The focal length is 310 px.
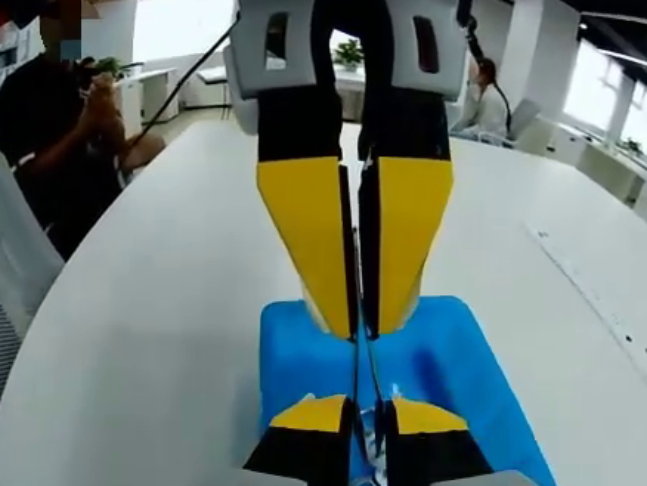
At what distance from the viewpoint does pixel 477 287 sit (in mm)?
266

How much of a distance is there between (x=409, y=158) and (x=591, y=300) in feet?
1.110

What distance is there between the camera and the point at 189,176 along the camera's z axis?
42.9 centimetres

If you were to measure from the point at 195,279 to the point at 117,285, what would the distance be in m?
0.080

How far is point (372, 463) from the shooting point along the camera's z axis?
13.4cm

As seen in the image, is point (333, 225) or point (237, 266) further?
point (237, 266)

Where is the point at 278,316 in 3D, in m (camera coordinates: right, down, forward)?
(-0.025, 0.040, 0.165)

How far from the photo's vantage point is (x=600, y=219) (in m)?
0.449

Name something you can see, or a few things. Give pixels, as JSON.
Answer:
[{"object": "thin metal tweezers", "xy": [370, 406]}]

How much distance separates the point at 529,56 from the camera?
9.076 ft

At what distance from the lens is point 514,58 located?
119.55 inches

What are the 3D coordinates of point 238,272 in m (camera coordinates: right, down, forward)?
(-0.074, 0.025, 0.265)

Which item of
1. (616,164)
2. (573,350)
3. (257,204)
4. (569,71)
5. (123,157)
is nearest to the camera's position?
(573,350)

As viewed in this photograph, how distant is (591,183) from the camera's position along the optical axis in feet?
2.219

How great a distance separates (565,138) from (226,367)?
11.459 ft

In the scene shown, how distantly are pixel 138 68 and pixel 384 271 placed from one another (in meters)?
4.858

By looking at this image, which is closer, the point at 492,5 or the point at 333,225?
the point at 333,225

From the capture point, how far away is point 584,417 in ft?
0.468
